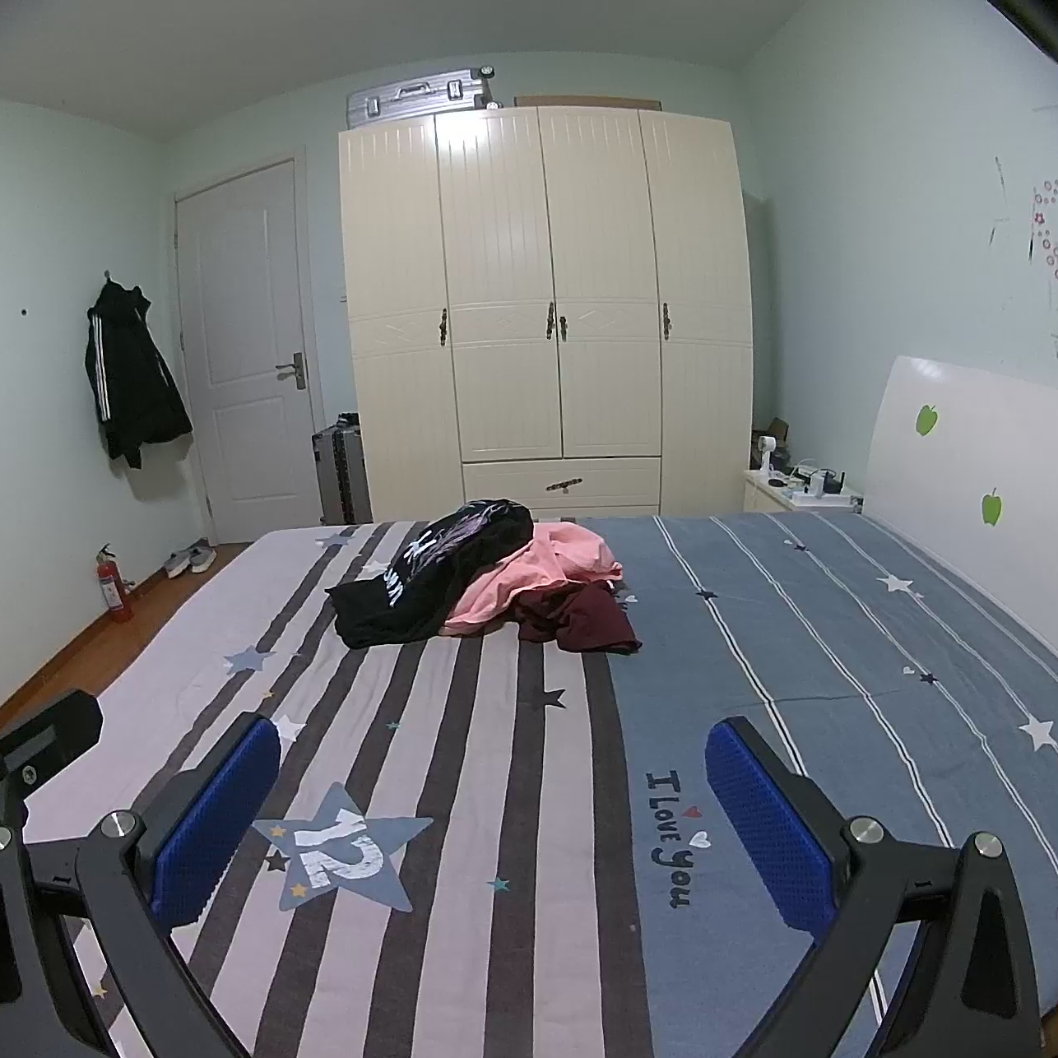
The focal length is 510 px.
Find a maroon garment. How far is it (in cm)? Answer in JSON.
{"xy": [578, 614], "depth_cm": 83.8}
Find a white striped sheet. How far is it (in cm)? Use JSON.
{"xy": [450, 1008], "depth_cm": 32.6}
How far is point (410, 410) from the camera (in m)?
1.897
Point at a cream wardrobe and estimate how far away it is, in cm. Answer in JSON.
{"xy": [546, 272], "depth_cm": 164.0}
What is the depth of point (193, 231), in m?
2.015
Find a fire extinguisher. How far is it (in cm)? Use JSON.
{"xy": [108, 573], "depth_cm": 186.4}
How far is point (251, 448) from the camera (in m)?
2.529
